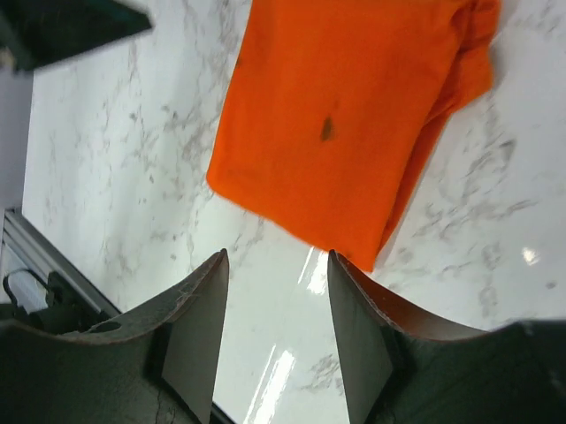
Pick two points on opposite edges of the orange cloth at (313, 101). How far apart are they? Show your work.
Actual span ≈ 18.6 cm
Edge pixels: (232, 79), (437, 136)
Apparent span = sqrt((437 - 232)^2 + (136 - 79)^2) = 213 px
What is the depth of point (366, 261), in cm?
28.4
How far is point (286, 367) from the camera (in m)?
0.36
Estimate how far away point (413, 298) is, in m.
0.28
